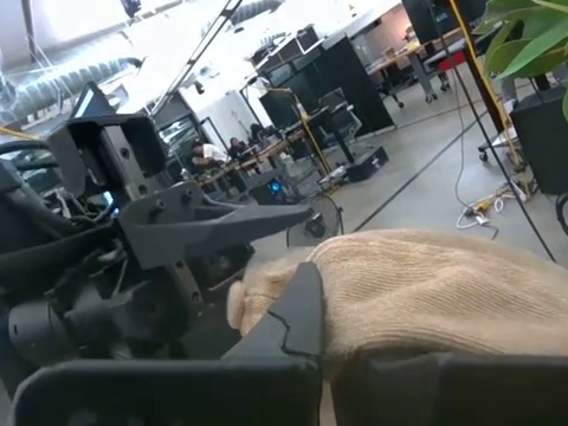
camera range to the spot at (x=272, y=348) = 6.0cm
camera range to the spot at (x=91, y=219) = 19.7cm
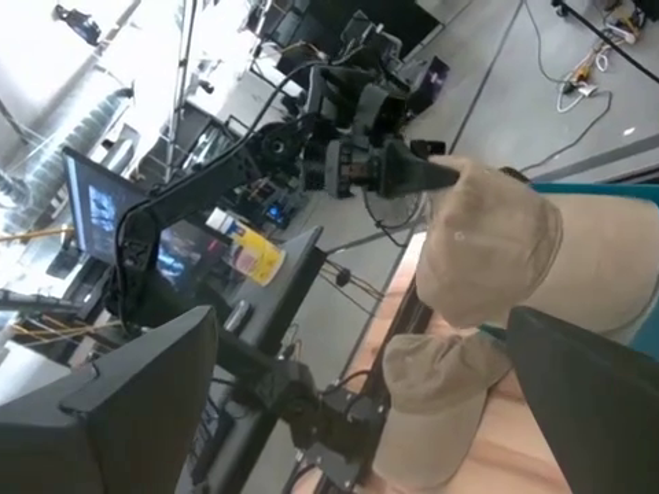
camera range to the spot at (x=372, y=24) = 514.0cm
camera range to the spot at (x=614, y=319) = 37.6cm
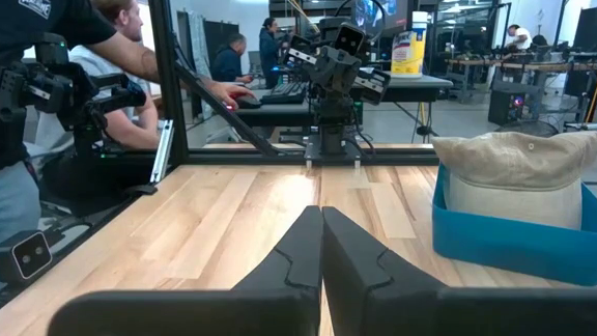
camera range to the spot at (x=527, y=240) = 37.1cm
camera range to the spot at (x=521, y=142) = 46.2cm
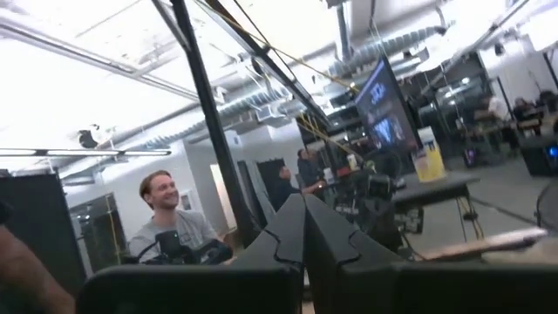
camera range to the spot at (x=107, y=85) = 348.2cm
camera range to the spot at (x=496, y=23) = 443.2cm
